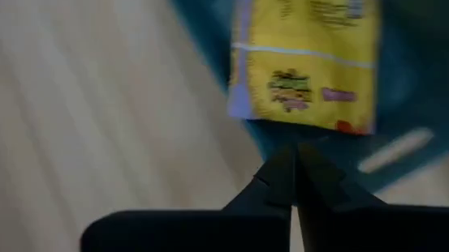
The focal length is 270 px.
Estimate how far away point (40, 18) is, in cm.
15.4
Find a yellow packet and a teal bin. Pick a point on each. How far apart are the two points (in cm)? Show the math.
Yellow packet: pixel (305, 31), depth ≈ 14.0 cm
Teal bin: pixel (446, 70), depth ≈ 14.0 cm
Gap across the image ≈ 7.9 cm
Depth gap = 14.0 - 14.0 = 0.0 cm
Total distance = √(gap across the image² + depth gap²) = √(7.9² + 0.0²) = 7.9 cm
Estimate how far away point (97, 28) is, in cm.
15.5
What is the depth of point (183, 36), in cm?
15.8
